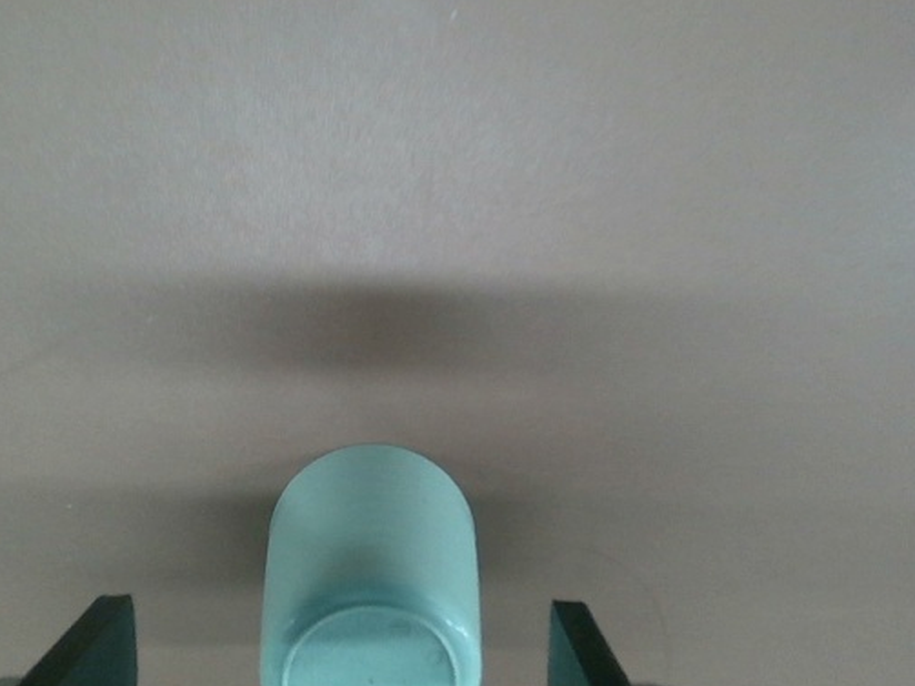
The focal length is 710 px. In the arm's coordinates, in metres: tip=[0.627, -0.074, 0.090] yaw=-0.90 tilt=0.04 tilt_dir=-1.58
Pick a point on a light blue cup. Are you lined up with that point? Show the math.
Light blue cup: at (373, 581)
Going straight down, the gripper lands at: (349, 609)
Error right in the image ≈ 0.006 m
Error up in the image ≈ 0.004 m
Image right, in the arm's axes = (cos(yaw), sin(yaw)) = (cos(-0.90), sin(-0.90)) = (0.622, -0.783)
Image up, in the arm's axes = (-sin(yaw), cos(yaw)) = (0.783, 0.622)
Move = error right × image right + error up × image up = 0.006 × (0.622, -0.783) + 0.004 × (0.783, 0.622) = (0.007, -0.002) m
Goal = tip + move = (0.627, -0.074) + (0.007, -0.002) = (0.634, -0.076) m
Distance to move = √(0.007² + (-0.002)²) = 0.007 m
Lined up (within 0.02 m)? 0.007 < 0.02, so yes
